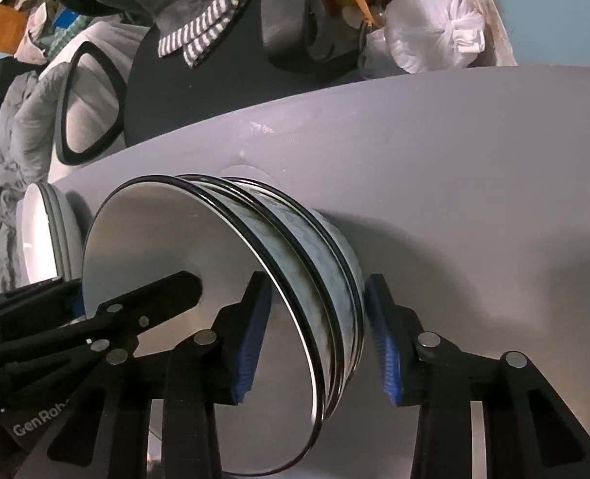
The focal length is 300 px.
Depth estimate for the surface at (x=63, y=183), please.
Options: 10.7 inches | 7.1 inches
10.7 inches
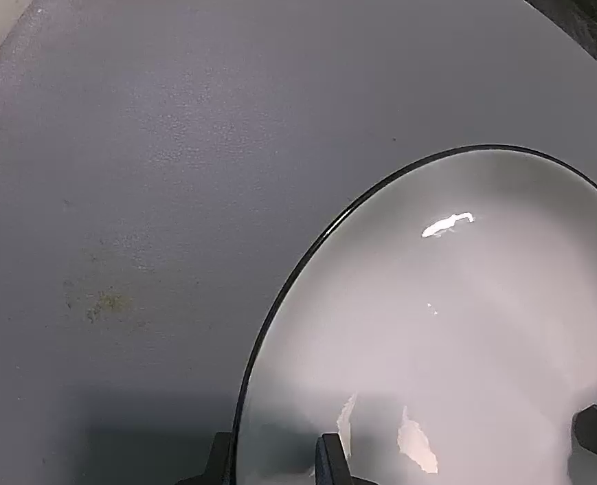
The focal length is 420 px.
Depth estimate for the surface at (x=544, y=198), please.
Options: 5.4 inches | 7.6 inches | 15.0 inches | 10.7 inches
5.4 inches
